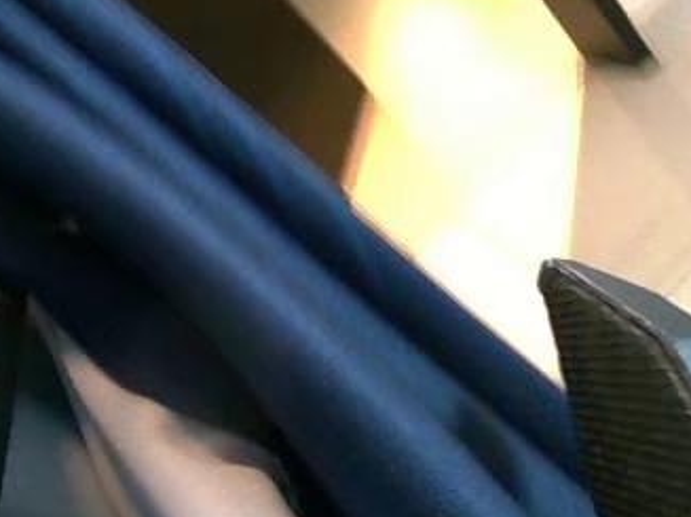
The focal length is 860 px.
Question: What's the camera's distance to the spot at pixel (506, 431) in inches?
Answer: 4.4 inches

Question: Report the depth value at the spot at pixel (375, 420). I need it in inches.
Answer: 3.7 inches

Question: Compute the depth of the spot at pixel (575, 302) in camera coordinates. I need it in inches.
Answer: 4.3 inches

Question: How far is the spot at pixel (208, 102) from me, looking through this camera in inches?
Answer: 4.5 inches

